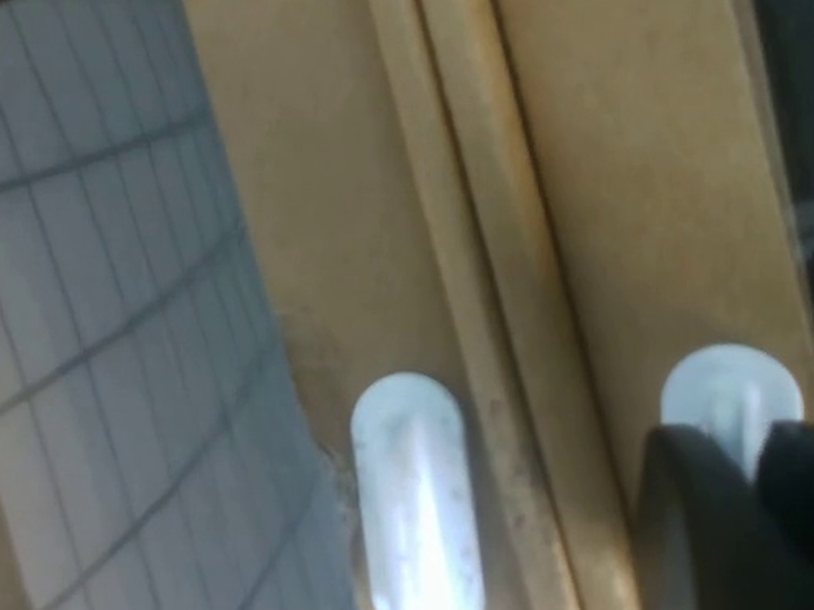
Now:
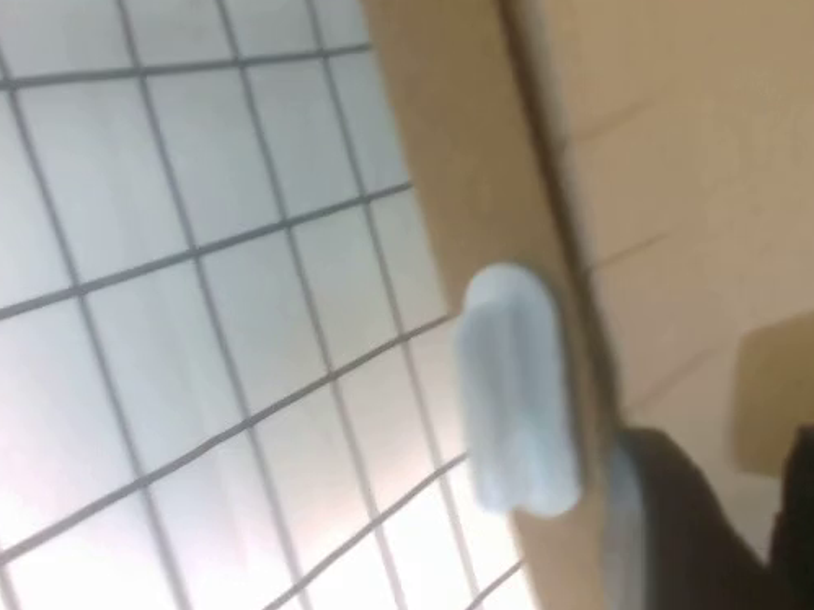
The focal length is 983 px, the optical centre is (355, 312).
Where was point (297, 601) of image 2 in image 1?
out of view
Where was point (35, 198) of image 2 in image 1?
out of view
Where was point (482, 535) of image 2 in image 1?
out of view
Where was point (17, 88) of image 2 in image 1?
out of view
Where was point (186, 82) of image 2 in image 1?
out of view
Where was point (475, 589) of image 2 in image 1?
out of view
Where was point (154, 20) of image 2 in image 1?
out of view
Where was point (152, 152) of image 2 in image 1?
out of view
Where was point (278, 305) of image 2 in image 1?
out of view
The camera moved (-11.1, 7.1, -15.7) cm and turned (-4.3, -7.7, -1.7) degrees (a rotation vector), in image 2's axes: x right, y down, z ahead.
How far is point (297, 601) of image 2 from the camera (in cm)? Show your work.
Match in image 1: out of view, so can't triangulate
Depth by eye ~ 27.1 cm
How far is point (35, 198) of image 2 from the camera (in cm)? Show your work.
Match in image 1: out of view, so can't triangulate
Depth by eye ~ 22.4 cm
